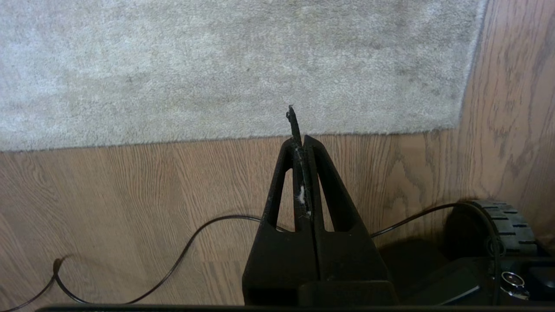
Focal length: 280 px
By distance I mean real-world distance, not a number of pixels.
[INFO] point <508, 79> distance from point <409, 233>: 314 millimeters
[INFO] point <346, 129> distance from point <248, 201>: 223 millimeters
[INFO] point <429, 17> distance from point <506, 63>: 150 millimeters
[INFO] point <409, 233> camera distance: 554 millimeters
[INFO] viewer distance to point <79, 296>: 664 millimeters
